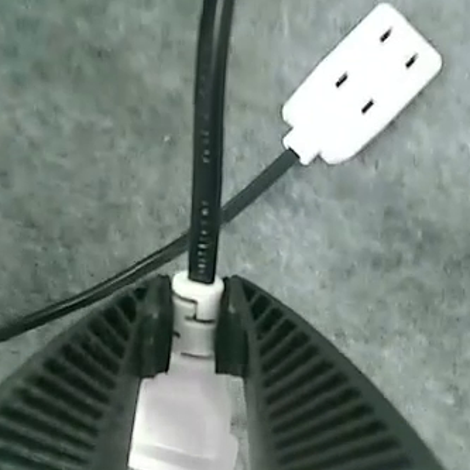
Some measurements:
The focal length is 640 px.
longest side of the white outlet socket near (364,82) (m) ... 0.059
the white outlet socket near (364,82) grip opening (m) ... 0.032
camera-to-white outlet socket near (364,82) distance (m) ... 0.226
